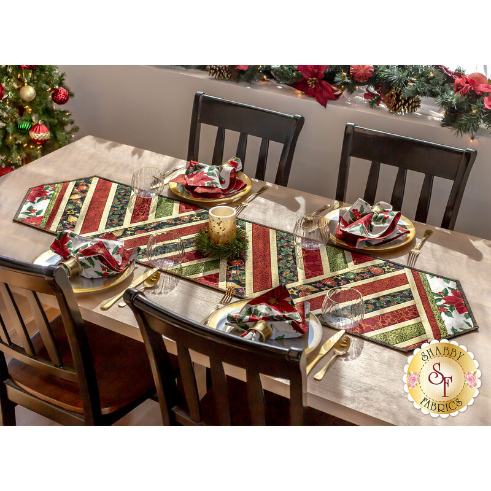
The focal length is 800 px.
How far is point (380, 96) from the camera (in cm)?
300.4
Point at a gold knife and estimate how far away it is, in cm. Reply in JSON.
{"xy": [132, 285], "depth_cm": 217.2}
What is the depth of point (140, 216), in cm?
248.9
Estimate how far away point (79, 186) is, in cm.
263.9
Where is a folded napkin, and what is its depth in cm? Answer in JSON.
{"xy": [94, 253], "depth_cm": 216.7}
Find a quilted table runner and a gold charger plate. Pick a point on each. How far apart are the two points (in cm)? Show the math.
Quilted table runner: pixel (264, 264), depth: about 227.8 cm
Gold charger plate: pixel (288, 341), depth: about 199.5 cm
Offset in the image plane: about 19.2 cm
Depth offset = 227.8 - 199.5 = 28.3 cm
Total distance = sqrt(offset in the image plane^2 + depth offset^2) = sqrt(19.2^2 + 28.3^2) = 34.2 cm
